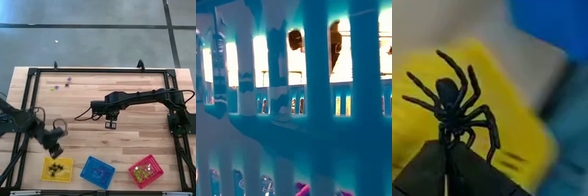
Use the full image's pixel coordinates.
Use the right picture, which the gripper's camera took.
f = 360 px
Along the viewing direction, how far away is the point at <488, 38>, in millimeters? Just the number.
265

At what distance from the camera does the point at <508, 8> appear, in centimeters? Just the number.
27.0

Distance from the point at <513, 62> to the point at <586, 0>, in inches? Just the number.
3.3

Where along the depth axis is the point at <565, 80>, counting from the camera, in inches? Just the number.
13.7

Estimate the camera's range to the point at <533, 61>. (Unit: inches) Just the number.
12.1

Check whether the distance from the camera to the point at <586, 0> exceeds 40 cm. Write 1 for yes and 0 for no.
0

